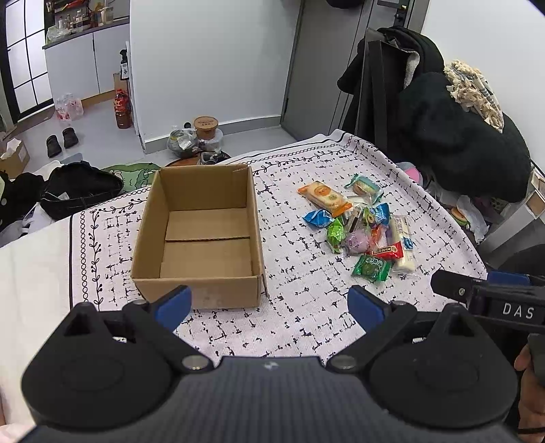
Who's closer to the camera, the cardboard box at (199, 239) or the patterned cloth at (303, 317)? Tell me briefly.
The patterned cloth sits closer.
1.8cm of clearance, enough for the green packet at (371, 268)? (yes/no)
no
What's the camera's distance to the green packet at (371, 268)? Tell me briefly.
I'd estimate 37.1cm.
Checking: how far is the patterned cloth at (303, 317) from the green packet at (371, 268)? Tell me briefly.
My estimate is 13.5cm.
